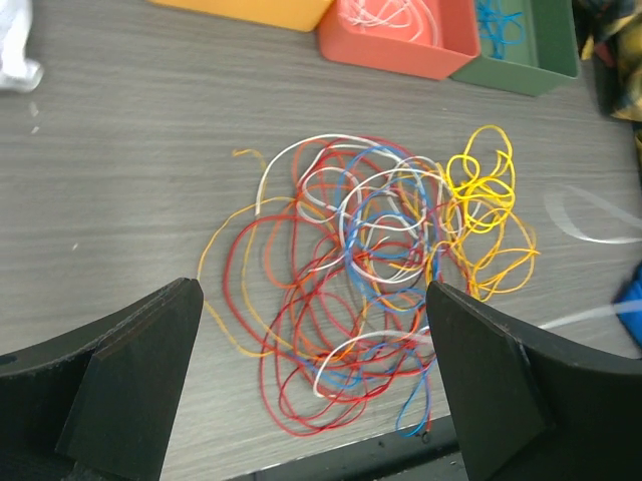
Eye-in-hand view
Which one's further back, pixel <43, 363> or pixel <219, 464>? Answer: pixel <219, 464>
what is distance of pixel <577, 62> to the camera
In millimetres, please. Answer: 533
What's the range from the camera to pixel <103, 35> (millimetres)? Answer: 351
distance from pixel <103, 35> to pixel <575, 398> (millimetres)? Answer: 429
Pixel <302, 434>: more than 250 millimetres from the lens or not? Answer: Yes
I need to know if pixel <575, 398> is closer than 50 millimetres to the camera. Answer: No
